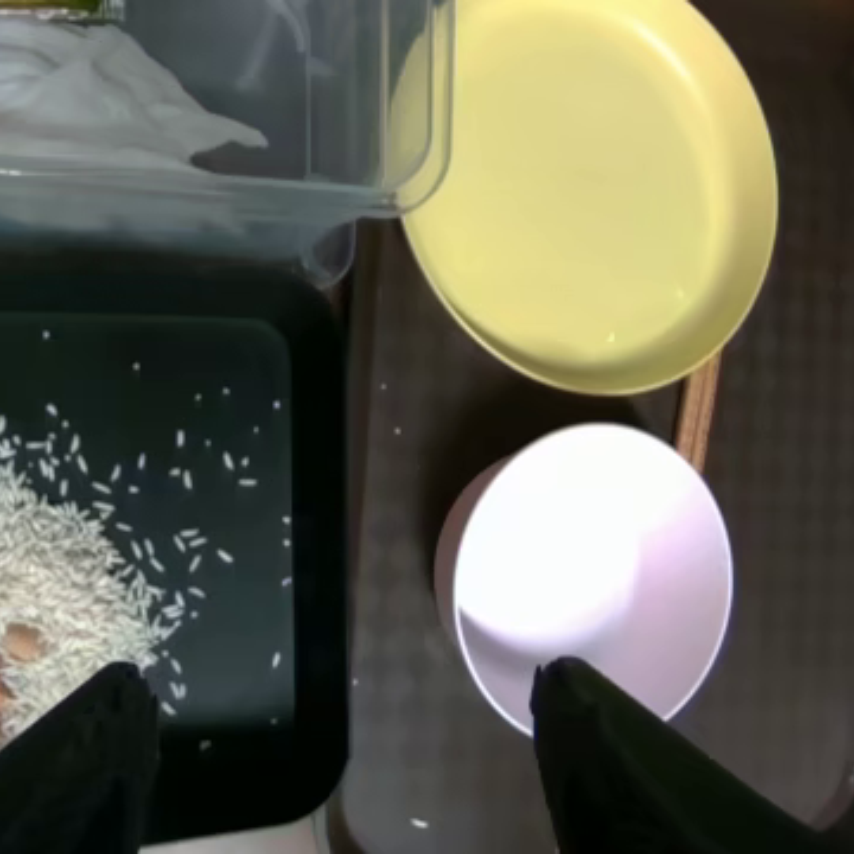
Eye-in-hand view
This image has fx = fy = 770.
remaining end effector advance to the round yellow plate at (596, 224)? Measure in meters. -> About 0.276 meters.
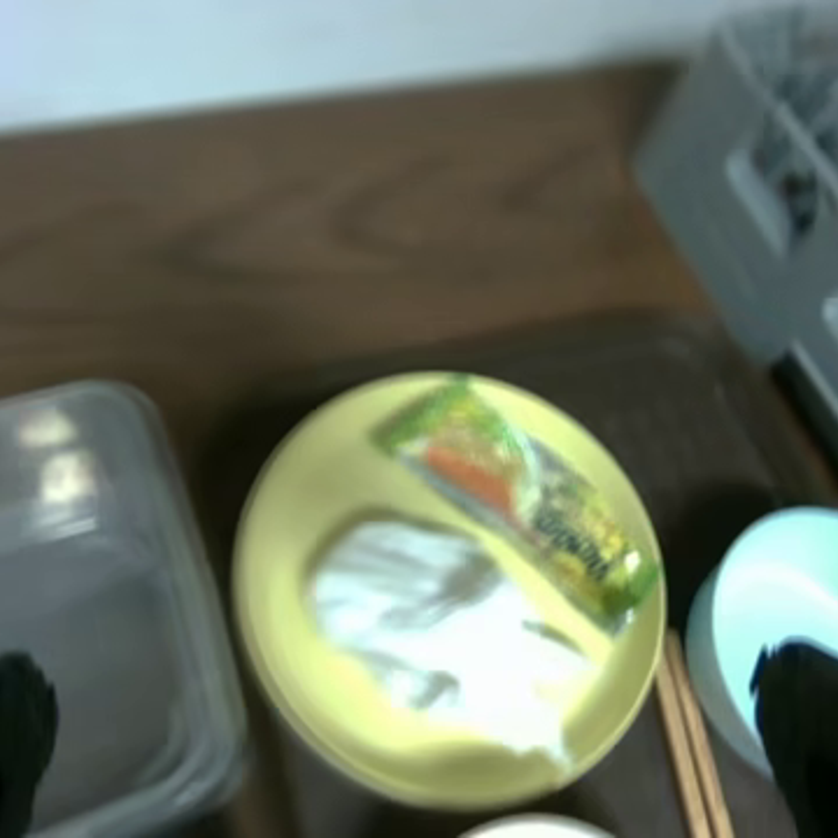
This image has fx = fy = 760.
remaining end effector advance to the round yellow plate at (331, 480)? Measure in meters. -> About 0.230 meters.
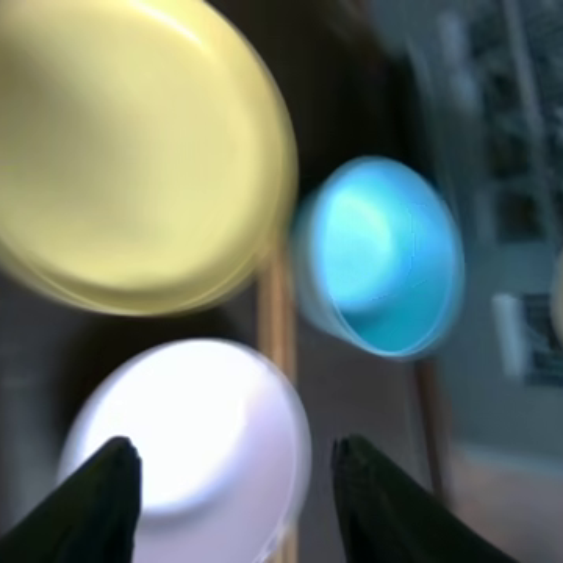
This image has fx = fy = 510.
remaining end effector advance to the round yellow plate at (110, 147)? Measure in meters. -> About 0.212 meters.
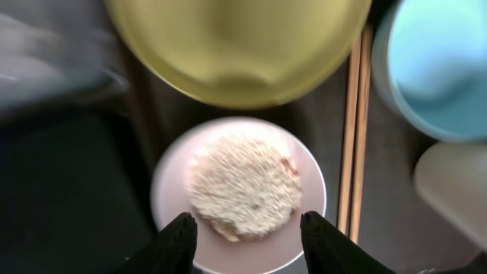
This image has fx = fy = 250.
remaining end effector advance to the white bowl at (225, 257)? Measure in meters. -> About 0.062 meters.
